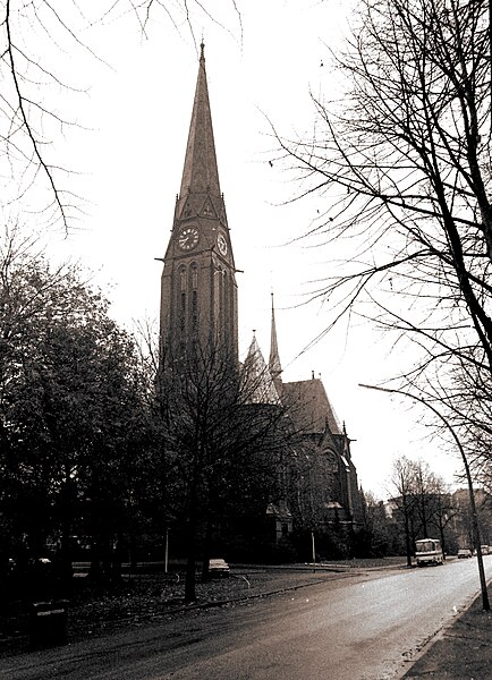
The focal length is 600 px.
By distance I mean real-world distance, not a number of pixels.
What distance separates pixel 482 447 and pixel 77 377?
47.9 feet

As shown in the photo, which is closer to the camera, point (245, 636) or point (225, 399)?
point (245, 636)

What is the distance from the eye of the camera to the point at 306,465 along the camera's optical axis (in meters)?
48.1

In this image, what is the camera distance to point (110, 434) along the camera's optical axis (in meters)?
19.9

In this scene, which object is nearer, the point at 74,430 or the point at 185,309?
the point at 74,430

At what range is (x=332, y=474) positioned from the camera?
69.2 metres

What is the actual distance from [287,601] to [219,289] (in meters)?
46.3

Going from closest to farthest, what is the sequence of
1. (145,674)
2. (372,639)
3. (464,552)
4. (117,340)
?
(145,674) → (372,639) → (117,340) → (464,552)

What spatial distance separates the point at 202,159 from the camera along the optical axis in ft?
228

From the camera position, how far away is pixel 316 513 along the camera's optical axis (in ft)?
183

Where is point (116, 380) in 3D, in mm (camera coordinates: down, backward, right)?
(1385, -20641, -4467)

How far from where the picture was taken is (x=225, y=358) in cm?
2570

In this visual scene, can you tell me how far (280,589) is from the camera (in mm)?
24891

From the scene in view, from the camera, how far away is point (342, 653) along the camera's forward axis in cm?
1059

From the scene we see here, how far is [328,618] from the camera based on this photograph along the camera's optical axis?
15.6 meters

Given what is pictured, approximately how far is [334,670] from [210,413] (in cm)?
1361

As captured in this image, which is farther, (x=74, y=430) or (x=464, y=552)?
(x=464, y=552)

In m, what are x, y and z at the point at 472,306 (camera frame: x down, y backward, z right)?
(-0.35, -6.29, 2.37)

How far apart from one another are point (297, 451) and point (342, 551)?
17633 mm

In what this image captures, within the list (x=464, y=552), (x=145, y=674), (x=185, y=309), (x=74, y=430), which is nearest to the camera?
(x=145, y=674)

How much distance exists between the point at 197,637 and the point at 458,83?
11767 millimetres

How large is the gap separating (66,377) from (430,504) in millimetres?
56396

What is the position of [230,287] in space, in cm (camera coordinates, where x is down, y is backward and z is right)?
(-595, -6775, -173)
